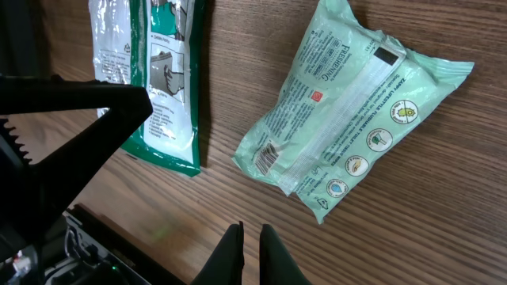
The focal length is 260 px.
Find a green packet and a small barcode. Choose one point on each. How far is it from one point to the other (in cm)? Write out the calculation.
Green packet: at (365, 87), depth ≈ 13.3 cm
Small barcode: at (268, 155), depth ≈ 17.6 cm
Offset across the image ≈ 6.1 cm
Depth offset = 17.6 - 13.3 = 4.3 cm
Straight-line distance = √(offset across the image² + depth offset²) = √(6.1² + 4.3²) = 7.5 cm
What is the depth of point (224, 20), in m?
0.187
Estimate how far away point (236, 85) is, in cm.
19.9
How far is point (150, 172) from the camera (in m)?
0.291
